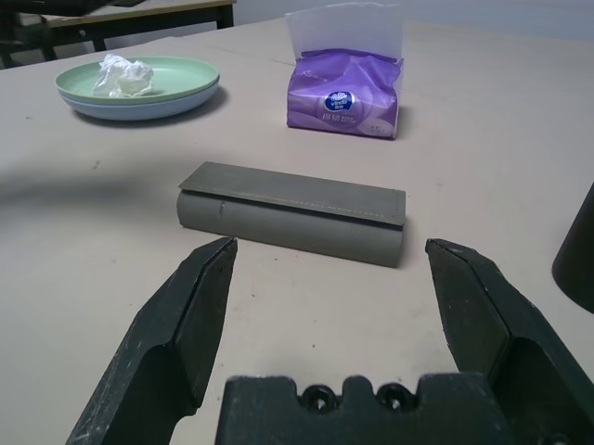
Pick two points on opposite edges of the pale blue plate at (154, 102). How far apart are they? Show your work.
True size ≈ 14.1 cm
Endpoints: (75, 109), (208, 98)
Size in pixels = √((208 - 75)² + (109 - 98)²) = 133 px
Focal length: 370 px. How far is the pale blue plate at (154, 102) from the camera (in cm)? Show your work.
Distance from the camera = focal length × true size / size in pixels = 370 × 14.1 / 133 = 39.2 cm
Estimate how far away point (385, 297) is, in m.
0.207
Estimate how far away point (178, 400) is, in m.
0.082
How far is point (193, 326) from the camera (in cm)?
8.5
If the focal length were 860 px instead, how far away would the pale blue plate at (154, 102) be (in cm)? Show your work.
Distance from the camera = focal length × true size / size in pixels = 860 × 14.1 / 133 = 91.2 cm
